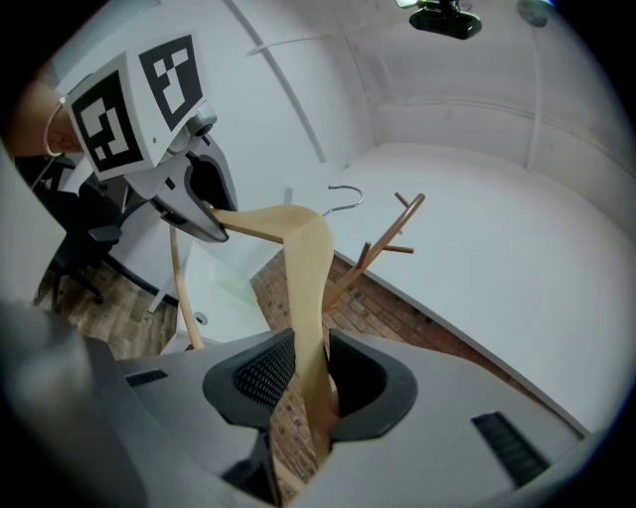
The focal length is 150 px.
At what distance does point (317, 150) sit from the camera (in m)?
1.229

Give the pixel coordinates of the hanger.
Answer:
[303,258]

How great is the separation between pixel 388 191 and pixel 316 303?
118.1cm

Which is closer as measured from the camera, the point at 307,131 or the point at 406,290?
the point at 406,290

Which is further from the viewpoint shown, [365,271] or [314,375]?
[365,271]

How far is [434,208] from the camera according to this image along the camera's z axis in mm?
763

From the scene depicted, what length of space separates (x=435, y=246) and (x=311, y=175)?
1.176 meters

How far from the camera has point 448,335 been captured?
47.5 centimetres

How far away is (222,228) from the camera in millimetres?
146

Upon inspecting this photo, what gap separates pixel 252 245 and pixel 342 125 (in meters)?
1.441

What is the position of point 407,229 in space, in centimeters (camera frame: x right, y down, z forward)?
(51.0, -13.3, 77.1)

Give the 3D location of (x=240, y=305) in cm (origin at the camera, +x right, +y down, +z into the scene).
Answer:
(-46.5, 31.5, 82.5)

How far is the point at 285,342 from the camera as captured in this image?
0.089 meters

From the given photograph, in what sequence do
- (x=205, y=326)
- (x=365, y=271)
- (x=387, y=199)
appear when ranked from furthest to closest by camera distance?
(x=387, y=199), (x=365, y=271), (x=205, y=326)

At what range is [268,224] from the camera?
0.399 ft

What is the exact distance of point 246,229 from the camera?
4.95 inches

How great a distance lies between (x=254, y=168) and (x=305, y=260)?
1.215 m

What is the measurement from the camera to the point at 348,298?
0.807m
